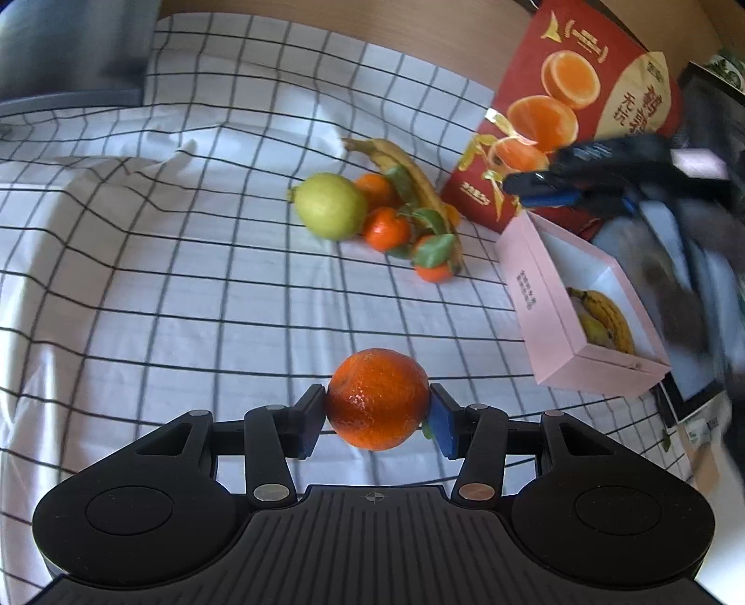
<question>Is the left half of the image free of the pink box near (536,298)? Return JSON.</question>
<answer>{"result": "yes"}</answer>
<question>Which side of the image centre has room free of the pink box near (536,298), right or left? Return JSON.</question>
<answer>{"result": "left"}</answer>
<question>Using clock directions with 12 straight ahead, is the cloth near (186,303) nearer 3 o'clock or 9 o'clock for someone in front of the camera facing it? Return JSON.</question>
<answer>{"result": "3 o'clock"}</answer>
